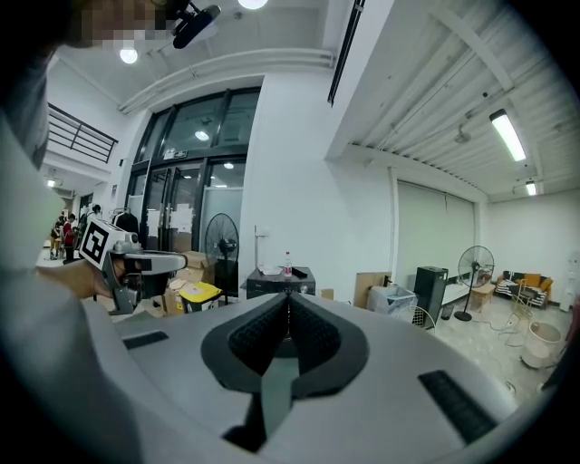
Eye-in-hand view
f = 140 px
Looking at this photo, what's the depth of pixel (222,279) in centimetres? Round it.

Approximately 207cm

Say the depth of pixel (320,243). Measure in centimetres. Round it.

Approximately 184cm

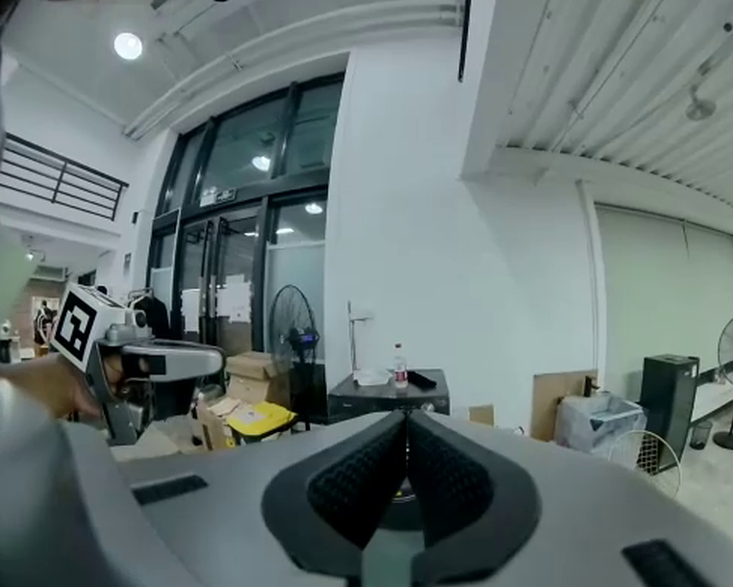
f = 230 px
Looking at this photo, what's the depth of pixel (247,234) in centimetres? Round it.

Approximately 262cm

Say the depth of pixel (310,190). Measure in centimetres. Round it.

Approximately 235cm

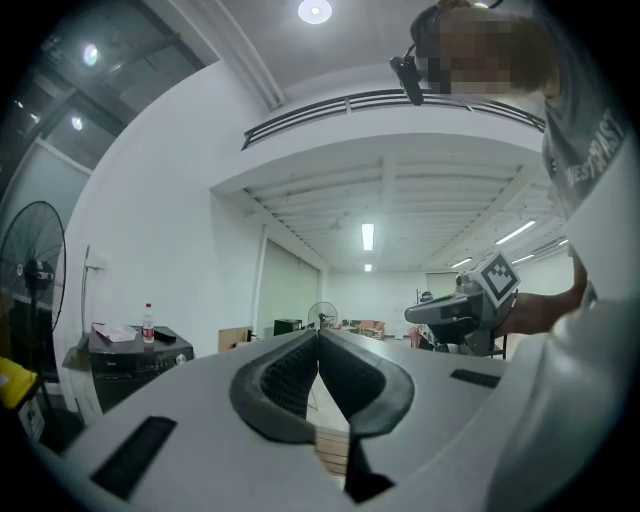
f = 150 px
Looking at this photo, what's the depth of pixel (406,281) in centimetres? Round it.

Approximately 548cm

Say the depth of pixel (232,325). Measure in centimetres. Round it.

Approximately 180cm

